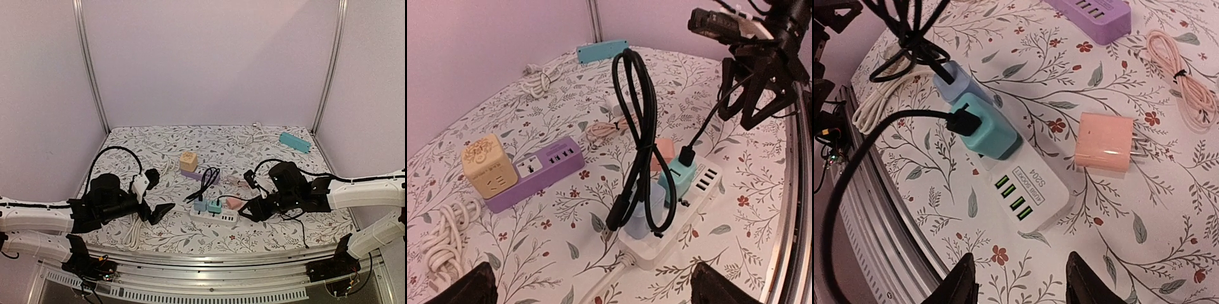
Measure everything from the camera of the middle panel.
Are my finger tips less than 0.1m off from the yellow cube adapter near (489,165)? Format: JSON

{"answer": false}

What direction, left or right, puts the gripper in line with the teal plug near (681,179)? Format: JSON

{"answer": "right"}

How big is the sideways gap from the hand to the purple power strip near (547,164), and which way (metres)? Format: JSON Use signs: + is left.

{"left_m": 0.064}

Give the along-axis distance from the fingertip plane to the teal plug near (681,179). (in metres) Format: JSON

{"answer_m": 0.130}

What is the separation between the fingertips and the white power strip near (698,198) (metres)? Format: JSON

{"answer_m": 0.194}

